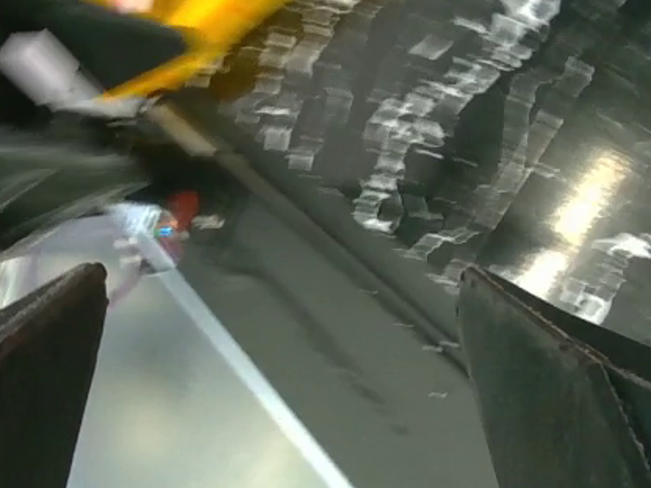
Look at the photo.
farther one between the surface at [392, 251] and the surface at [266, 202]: The surface at [266, 202]
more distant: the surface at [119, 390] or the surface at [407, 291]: The surface at [119, 390]
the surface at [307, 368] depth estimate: 470 millimetres
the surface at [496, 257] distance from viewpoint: 379 millimetres
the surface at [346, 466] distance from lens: 439 millimetres
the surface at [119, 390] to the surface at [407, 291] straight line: 372 millimetres
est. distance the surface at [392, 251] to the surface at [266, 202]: 132 millimetres
